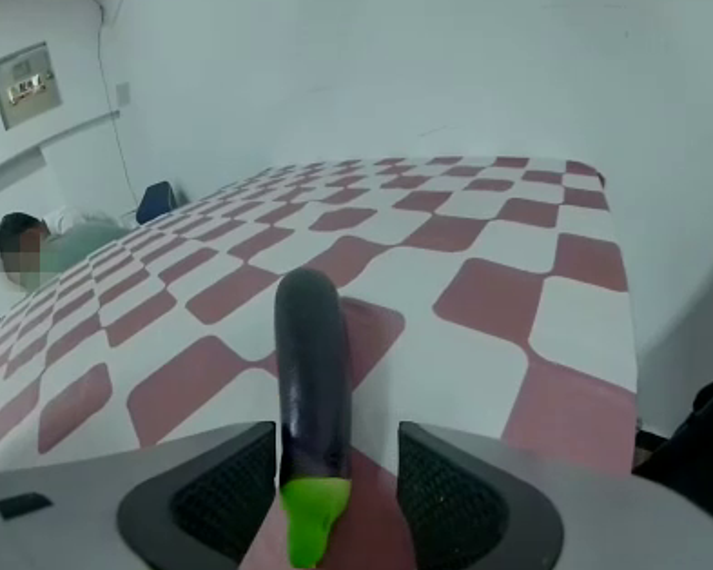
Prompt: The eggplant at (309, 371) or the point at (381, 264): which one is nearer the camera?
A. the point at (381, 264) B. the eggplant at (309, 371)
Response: B.

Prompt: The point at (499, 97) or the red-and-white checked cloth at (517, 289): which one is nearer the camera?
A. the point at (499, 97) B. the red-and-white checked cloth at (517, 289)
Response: B.

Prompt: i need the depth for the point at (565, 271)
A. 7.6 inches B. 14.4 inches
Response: A.

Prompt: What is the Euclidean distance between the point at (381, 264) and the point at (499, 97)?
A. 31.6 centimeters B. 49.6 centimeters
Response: B.

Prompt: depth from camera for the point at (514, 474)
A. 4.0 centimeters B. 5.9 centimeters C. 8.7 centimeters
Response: B.

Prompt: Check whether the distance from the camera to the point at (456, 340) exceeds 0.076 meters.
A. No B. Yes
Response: B.

